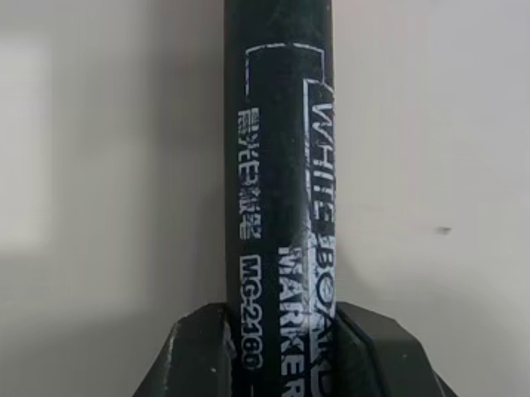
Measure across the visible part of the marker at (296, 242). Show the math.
Real span ~ 1.7 cm
Edges: (227, 244), (335, 242)
Span in pixels = sqrt((335 - 227)**2 + (244 - 242)**2) = 108 px
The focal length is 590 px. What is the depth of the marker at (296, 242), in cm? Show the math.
Depth = focal length * real span / span in pixels = 590 * 1.7 / 108 = 9.3 cm
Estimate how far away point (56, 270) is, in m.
0.108
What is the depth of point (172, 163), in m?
0.108
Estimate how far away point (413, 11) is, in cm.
11.1
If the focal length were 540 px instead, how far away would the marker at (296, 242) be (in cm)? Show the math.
Depth = focal length * real span / span in pixels = 540 * 1.7 / 108 = 8.5 cm
